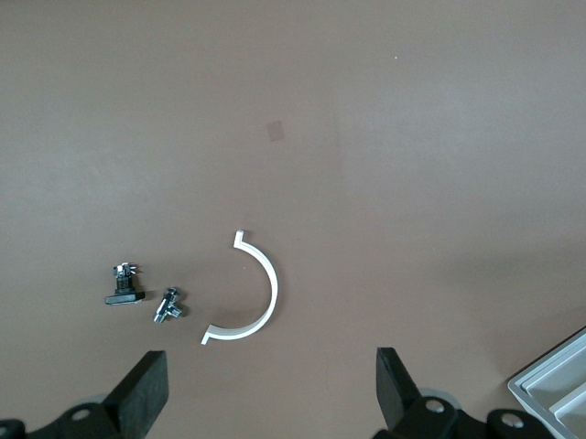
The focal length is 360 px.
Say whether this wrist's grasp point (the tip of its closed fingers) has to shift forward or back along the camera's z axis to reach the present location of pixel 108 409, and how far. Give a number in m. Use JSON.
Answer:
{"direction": "back", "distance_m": 0.053}

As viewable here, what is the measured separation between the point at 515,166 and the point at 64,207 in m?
0.72

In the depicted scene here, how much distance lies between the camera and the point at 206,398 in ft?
1.98

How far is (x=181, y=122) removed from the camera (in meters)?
0.56

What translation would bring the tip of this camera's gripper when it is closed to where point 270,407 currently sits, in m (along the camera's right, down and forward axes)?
(-0.033, 0.252, 0.438)

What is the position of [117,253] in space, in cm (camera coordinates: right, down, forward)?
(-29.2, 5.0, 57.9)

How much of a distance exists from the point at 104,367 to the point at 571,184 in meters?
0.82

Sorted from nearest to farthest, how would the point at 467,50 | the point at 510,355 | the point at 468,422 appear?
the point at 468,422 < the point at 467,50 < the point at 510,355

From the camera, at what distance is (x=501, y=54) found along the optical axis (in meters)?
0.54

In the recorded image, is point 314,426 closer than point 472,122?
No

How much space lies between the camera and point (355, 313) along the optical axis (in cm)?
58.2

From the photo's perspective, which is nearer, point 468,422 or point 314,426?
point 468,422

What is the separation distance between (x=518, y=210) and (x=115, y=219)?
0.65m

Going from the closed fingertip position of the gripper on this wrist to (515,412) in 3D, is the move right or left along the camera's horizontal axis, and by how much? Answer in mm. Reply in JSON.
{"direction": "right", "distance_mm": 71}

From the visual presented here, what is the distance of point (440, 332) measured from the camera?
0.58m

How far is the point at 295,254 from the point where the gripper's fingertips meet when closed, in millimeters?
410

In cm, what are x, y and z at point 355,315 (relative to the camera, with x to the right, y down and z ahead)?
(9.8, 15.2, 58.3)

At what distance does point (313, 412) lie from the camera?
602mm

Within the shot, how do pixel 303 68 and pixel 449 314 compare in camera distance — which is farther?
pixel 449 314

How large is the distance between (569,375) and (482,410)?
0.14m

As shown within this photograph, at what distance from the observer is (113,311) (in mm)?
589

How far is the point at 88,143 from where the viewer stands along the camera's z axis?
1.841ft

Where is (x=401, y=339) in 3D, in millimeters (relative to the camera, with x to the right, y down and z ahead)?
(175, 193, 585)

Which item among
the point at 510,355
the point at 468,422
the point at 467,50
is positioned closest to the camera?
the point at 468,422

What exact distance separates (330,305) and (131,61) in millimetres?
497

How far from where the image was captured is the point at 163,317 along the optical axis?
1.878ft

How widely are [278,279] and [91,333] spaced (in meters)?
0.33
